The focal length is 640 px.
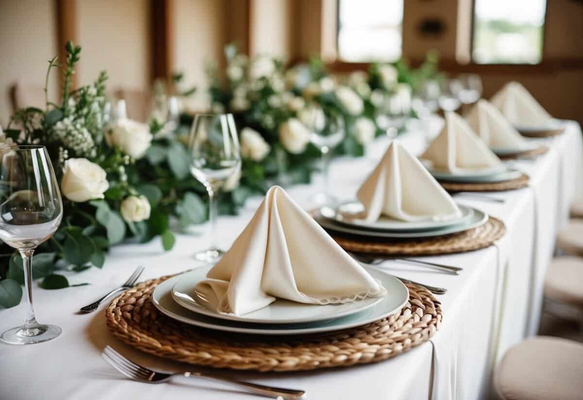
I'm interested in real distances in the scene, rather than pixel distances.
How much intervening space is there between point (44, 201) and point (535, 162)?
6.34 ft

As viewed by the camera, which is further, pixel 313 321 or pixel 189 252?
pixel 189 252

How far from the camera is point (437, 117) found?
430cm

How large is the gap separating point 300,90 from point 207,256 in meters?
1.43

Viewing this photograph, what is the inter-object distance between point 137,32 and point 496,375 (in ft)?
17.8

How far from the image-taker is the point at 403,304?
0.85 metres

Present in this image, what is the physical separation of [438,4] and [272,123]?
5.94m

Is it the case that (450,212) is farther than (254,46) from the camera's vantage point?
No

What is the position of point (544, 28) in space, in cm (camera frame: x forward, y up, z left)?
(705, 189, -279)

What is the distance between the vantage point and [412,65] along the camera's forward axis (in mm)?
7758

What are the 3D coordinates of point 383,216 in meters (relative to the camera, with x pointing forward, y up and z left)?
(1.35, -0.03, -0.19)

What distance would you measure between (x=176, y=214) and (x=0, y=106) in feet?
12.4

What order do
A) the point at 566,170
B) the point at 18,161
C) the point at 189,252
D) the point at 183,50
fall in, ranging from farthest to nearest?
the point at 183,50 > the point at 566,170 > the point at 189,252 > the point at 18,161

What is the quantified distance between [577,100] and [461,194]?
5.91 meters

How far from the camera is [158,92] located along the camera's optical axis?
91.3 inches

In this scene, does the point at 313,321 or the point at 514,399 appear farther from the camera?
the point at 514,399

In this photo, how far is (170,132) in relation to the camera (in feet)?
6.41

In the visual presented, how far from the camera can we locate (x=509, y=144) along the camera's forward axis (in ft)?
7.78

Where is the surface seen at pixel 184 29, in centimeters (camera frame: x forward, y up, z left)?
(667, 177, 111)

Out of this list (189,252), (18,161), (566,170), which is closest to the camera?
(18,161)

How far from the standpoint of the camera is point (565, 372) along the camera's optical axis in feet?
4.88

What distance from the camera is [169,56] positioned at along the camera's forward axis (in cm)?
633

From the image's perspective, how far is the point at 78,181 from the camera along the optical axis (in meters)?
1.08
